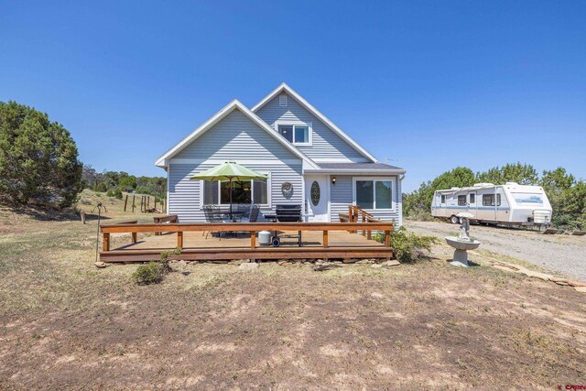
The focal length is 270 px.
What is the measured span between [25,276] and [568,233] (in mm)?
25517

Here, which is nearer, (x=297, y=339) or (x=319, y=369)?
(x=319, y=369)

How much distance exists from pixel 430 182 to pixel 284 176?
96.8ft

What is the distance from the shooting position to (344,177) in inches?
480

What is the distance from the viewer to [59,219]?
18859 mm

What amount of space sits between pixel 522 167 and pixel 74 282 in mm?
40412

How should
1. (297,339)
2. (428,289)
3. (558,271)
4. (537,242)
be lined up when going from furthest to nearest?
(537,242) > (558,271) > (428,289) > (297,339)

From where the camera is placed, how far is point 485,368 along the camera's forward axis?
3057 millimetres

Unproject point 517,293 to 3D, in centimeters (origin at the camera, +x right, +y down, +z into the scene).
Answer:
(453, 198, 547)

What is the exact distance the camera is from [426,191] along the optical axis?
34.2 m

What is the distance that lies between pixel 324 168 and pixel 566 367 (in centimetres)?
913

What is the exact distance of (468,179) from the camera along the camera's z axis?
32906mm

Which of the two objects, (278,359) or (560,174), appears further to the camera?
(560,174)

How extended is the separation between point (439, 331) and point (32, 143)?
24787mm

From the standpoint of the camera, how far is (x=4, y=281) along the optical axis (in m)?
5.75

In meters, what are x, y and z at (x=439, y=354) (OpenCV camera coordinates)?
(1.79, 1.94, 3.30)

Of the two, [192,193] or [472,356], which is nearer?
[472,356]

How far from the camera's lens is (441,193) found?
23.8 metres

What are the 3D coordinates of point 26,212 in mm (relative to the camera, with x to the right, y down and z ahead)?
(-18071, 1178, 18359)

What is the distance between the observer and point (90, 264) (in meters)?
7.11

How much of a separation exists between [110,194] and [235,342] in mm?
35194

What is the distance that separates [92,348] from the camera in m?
3.41

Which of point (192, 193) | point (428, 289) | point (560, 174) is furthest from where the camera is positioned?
point (560, 174)
